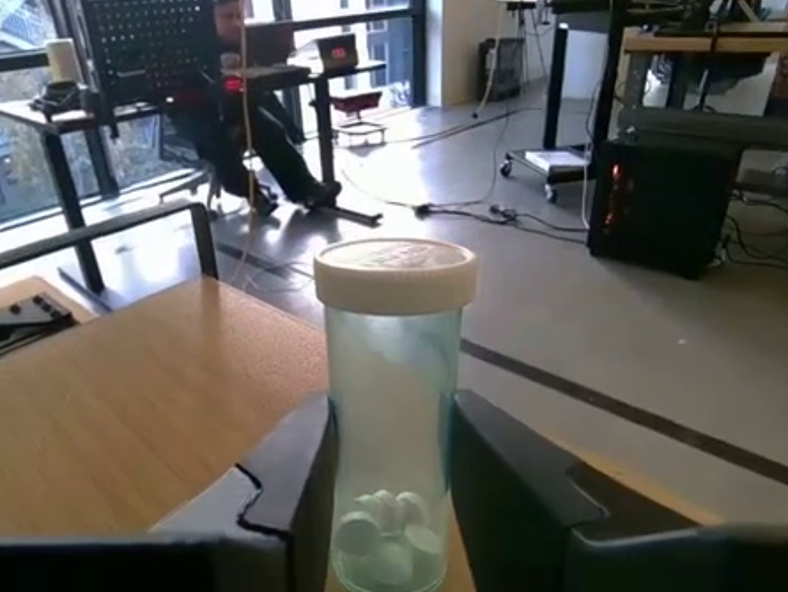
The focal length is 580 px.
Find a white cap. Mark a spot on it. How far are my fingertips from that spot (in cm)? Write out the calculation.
Where the fingertips would meet: pixel (397, 415), depth ≈ 10.9 cm
White cap: pixel (383, 277), depth ≈ 8.1 cm
Forward = object depth - fingertip depth = 8.1 - 10.9 = -2.8 cm
Right of the fingertips ≈ -0.5 cm
Down from the fingertips ≈ -2.4 cm
Distance = √(forward² + right² + down²) = √((-2.8)² + (-0.5)² + (-2.4)²) = 3.7 cm
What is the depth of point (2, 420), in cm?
16.4
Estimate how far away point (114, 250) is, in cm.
288.9
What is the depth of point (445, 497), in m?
0.106
